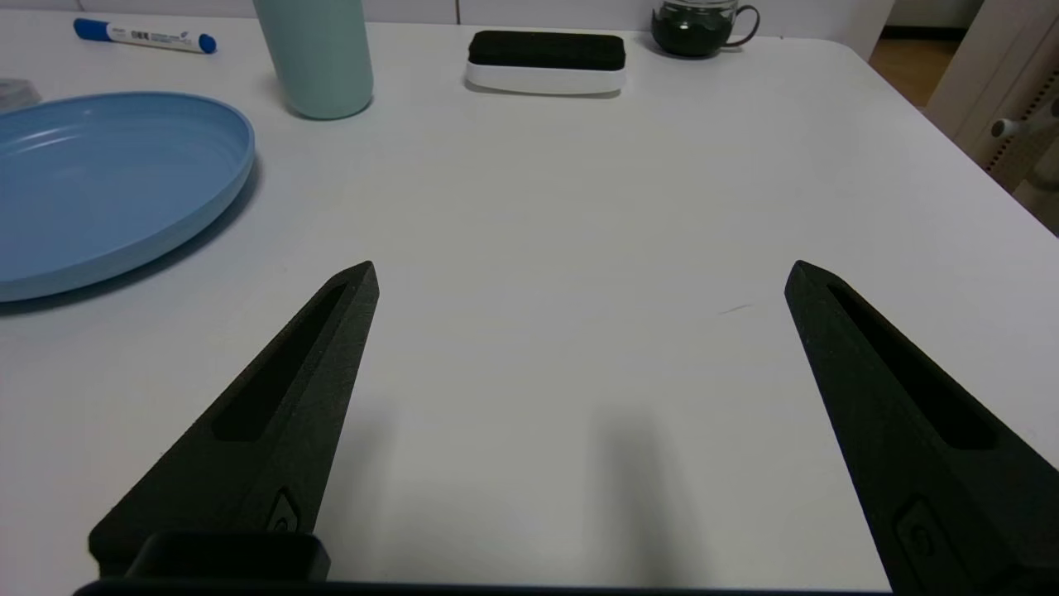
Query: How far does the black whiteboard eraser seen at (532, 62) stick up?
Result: about 3.2cm
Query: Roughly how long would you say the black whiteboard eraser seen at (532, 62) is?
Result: about 12.3cm
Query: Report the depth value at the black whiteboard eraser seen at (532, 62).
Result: about 42.2cm
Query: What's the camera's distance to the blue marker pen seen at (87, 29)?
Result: about 49.8cm
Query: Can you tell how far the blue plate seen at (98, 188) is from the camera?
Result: about 31.9cm
